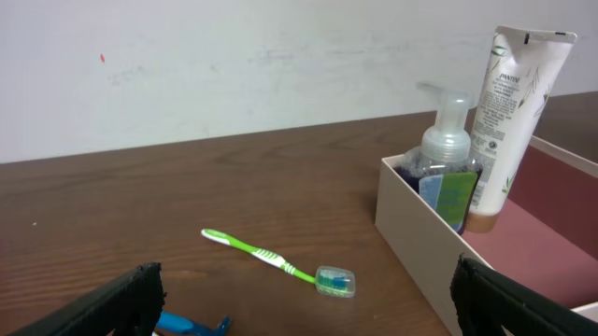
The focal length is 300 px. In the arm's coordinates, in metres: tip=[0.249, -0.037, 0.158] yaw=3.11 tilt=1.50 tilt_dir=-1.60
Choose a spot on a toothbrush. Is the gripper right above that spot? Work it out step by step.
Toothbrush: at (333, 280)
Going straight down, the gripper lands: below the picture
Gap right in the picture: about 0.026 m
Gap up in the picture: about 0.122 m
Picture right, in the arm's axes = (cos(yaw), sin(yaw)) = (cos(3.11), sin(3.11)) = (-1.000, 0.032)
Picture up, in the arm's axes = (-sin(yaw), cos(yaw)) = (-0.032, -1.000)
Move = gap right * picture right + gap up * picture up = 0.026 * (-1.000, 0.032) + 0.122 * (-0.032, -1.000) = (-0.030, -0.121) m
Target = tip + move = (0.249, -0.037) + (-0.030, -0.121) = (0.219, -0.158) m
Length of the move = sqrt((-0.030)^2 + (-0.121)^2) = 0.125 m
Lined up (within 0.02 m)? 0.125 >= 0.02, so no
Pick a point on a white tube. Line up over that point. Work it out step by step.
White tube: at (530, 51)
Going straight down, the gripper lands: below the picture
Gap right in the picture: about 0.194 m
Gap up in the picture: about 0.204 m
Picture right, in the arm's axes = (cos(yaw), sin(yaw)) = (cos(3.11), sin(3.11)) = (-1.000, 0.032)
Picture up, in the arm's axes = (-sin(yaw), cos(yaw)) = (-0.032, -1.000)
Move = gap right * picture right + gap up * picture up = 0.194 * (-1.000, 0.032) + 0.204 * (-0.032, -1.000) = (-0.201, -0.198) m
Target = tip + move = (0.249, -0.037) + (-0.201, -0.198) = (0.048, -0.235) m
Length of the move = sqrt((-0.201)^2 + (-0.198)^2) = 0.282 m
Lined up before the move (within 0.02 m)? 0.282 >= 0.02, so no
